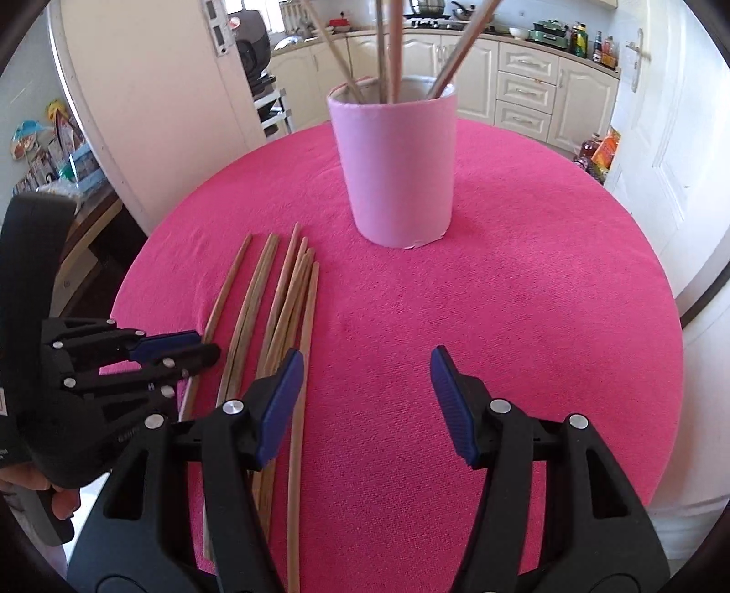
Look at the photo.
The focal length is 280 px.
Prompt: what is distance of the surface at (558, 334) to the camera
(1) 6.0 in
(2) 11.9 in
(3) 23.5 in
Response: (1)

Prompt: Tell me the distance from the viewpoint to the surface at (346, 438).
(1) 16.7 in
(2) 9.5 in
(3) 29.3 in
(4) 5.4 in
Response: (4)

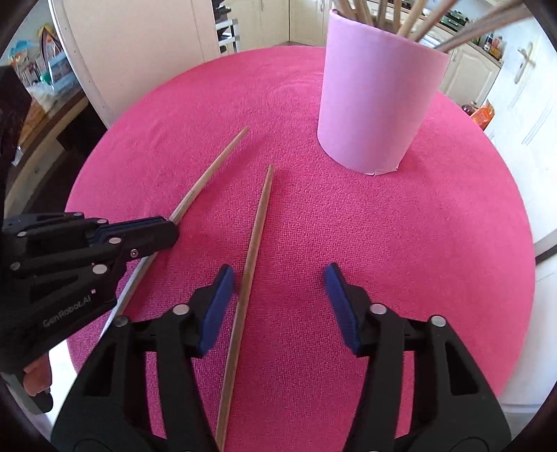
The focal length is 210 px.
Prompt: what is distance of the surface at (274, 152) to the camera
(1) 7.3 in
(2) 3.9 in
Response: (1)

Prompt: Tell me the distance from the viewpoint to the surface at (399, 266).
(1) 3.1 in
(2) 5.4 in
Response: (2)

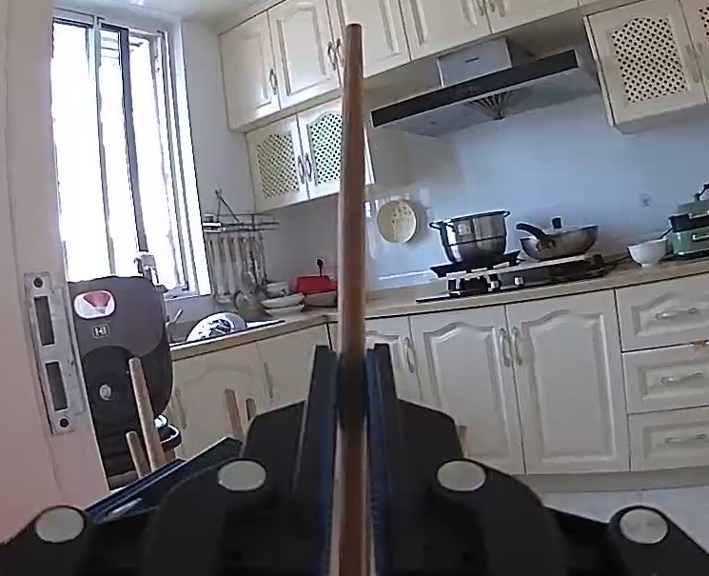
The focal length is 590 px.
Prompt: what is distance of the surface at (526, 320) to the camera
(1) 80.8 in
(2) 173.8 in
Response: (1)

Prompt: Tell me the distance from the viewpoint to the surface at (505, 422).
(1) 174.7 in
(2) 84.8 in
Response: (2)

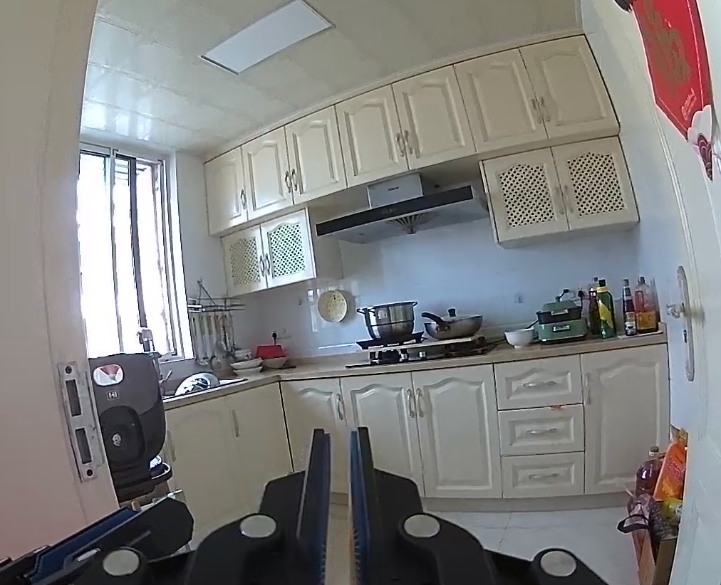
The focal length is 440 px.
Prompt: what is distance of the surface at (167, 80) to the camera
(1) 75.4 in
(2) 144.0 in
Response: (1)

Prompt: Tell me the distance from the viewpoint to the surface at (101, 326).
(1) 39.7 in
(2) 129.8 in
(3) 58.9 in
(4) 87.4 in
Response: (4)

